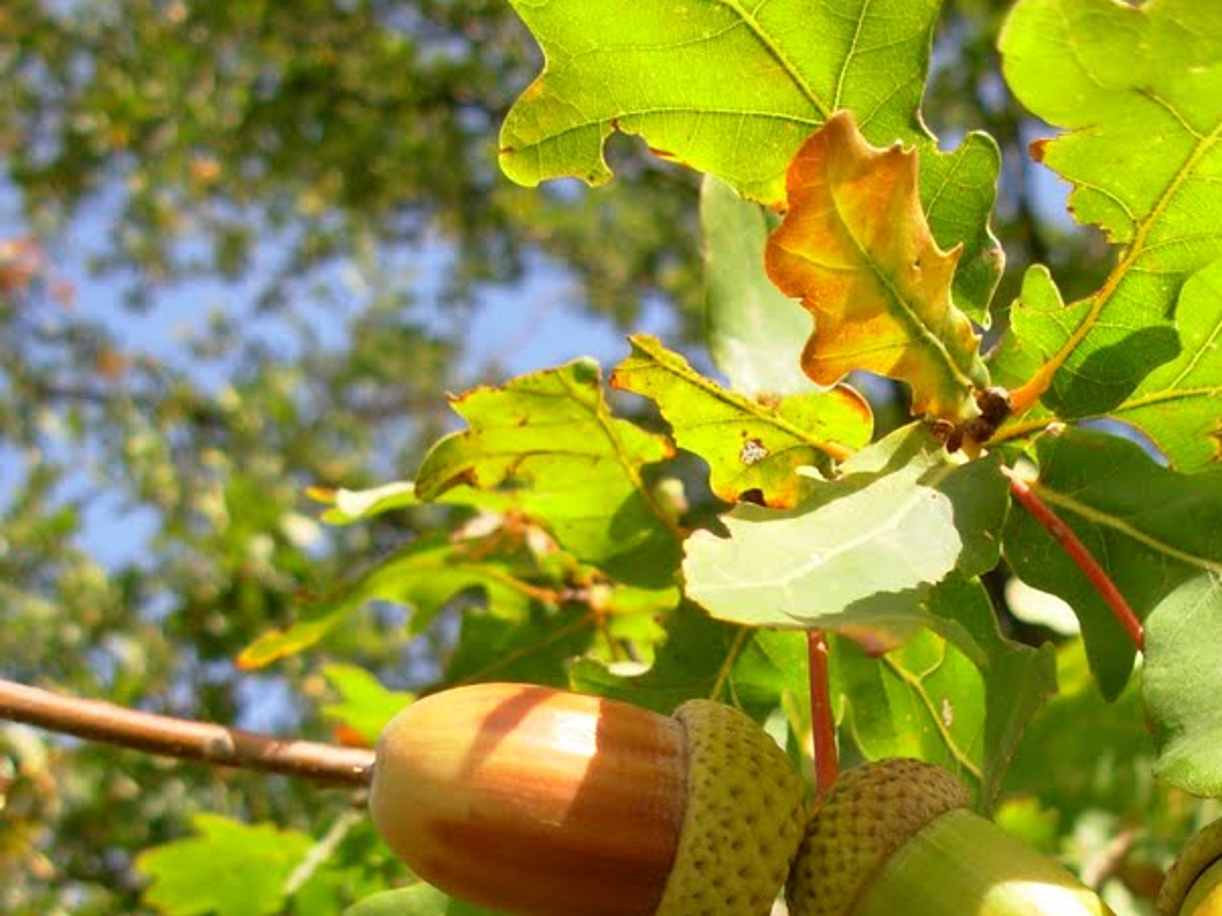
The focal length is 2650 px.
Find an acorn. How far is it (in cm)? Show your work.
Location: (592, 811)
Endpoints: (371, 773), (791, 848)
Span in pixels = sqrt((791 - 371)^2 + (848 - 773)^2) = 427 px
Physical span: about 3.2 cm
Distance from the camera = focal length * physical span / span in pixels = 2650 * 3.2 / 427 = 19.9 cm
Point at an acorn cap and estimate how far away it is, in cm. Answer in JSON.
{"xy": [724, 835], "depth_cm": 19.9}
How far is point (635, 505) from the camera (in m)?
0.255
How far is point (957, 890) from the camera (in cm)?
19.4
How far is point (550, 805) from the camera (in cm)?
19.4
